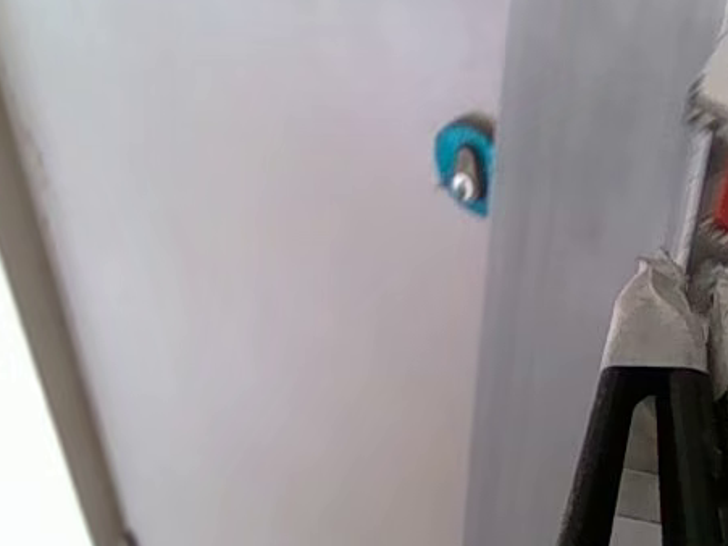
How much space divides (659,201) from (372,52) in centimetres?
38.5

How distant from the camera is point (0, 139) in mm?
945

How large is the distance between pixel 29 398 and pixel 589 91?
3.291ft

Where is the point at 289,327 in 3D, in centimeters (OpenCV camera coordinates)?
(-4.7, 3.8, 74.1)

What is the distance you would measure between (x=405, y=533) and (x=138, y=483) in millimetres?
452

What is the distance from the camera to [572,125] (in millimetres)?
197

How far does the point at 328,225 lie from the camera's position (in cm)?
65.4

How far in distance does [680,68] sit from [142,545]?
3.664 feet

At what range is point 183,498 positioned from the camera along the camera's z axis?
40.89 inches

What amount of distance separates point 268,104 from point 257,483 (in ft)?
1.208

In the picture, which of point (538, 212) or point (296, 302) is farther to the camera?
point (296, 302)

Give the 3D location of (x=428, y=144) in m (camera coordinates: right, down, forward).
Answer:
(0.035, -0.065, 0.554)

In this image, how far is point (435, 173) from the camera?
1.833 feet

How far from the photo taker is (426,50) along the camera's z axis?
20.74 inches

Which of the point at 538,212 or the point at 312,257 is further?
the point at 312,257

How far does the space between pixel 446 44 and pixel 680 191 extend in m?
0.340

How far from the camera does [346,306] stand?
67.5 centimetres

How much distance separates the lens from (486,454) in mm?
275

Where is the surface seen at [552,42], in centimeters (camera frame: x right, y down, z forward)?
(3.4, -4.2, 19.1)

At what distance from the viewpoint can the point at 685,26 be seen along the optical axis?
0.171 meters
